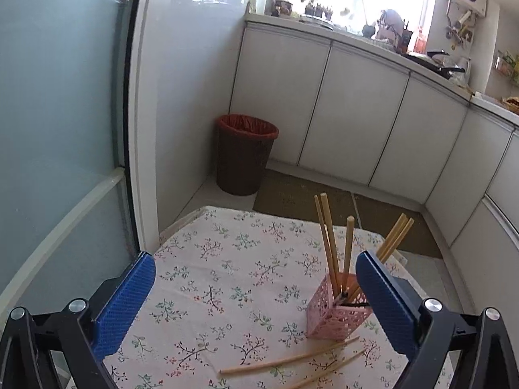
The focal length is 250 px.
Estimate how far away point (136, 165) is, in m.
0.329
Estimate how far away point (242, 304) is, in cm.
37.7
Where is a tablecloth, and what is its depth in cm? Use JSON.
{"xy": [216, 284], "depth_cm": 40.6}
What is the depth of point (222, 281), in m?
0.413
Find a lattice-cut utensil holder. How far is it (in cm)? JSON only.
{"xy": [333, 312], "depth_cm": 29.7}
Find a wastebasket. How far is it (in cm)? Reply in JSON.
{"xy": [242, 160], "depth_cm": 100.2}
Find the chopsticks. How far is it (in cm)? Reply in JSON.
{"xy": [289, 360], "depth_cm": 29.9}
